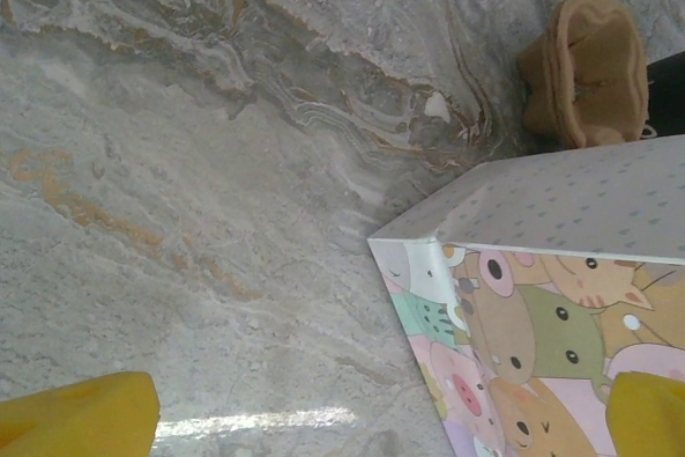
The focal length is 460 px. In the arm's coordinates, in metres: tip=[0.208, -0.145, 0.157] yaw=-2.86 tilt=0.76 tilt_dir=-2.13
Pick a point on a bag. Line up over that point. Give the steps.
Bag: pixel (583, 71)
Spot straight below the gripper: (204, 311)
Gap right in the picture ≈ 0.277 m
Gap up in the picture ≈ 0.165 m
Picture right, in the arm's axes = (cos(yaw), sin(yaw)) = (cos(-2.86), sin(-2.86)) = (-0.961, -0.278)
Picture up, in the arm's axes = (-sin(yaw), cos(yaw)) = (0.278, -0.961)
Move = gap right × picture right + gap up × picture up = 0.277 × (-0.961, -0.278) + 0.165 × (0.278, -0.961) = (-0.220, -0.236) m
New position = tip + move = (0.208, -0.145) + (-0.220, -0.236) = (-0.012, -0.381) m
Length of the move = √((-0.220)² + (-0.236)²) = 0.323 m
Lined up to begin with (within 0.02 m)? 0.323 ≥ 0.02, so no
